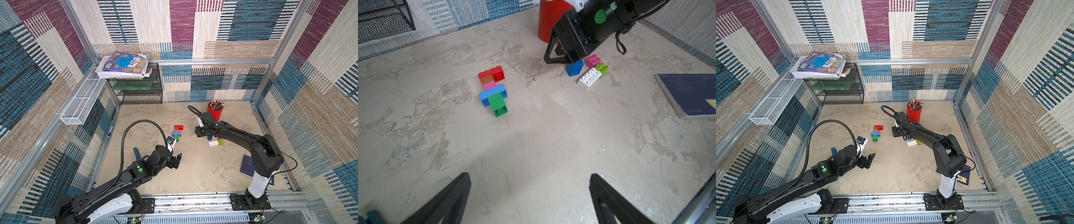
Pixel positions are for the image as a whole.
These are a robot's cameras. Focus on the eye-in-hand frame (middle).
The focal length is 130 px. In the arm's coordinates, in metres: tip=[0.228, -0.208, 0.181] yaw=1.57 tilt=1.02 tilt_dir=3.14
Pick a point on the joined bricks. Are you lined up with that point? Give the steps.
Joined bricks: pixel (493, 90)
Where the gripper would land if it went straight down: (530, 185)
Gap right in the image ≈ -0.089 m
Gap up in the image ≈ 0.184 m
Image right, in the arm's axes = (cos(yaw), sin(yaw)) = (cos(1.57), sin(1.57)) = (0.001, 1.000)
Image up, in the arm's axes = (-sin(yaw), cos(yaw)) = (-1.000, 0.001)
Move = gap right * image right + gap up * image up = -0.089 * (0.001, 1.000) + 0.184 * (-1.000, 0.001) = (-0.184, -0.089) m
Goal = tip + move = (0.228, -0.208) + (-0.184, -0.089) = (0.044, -0.297) m
Length of the move = sqrt((-0.184)^2 + (-0.089)^2) = 0.204 m
Lined up (within 0.02 m)? 0.204 >= 0.02, so no
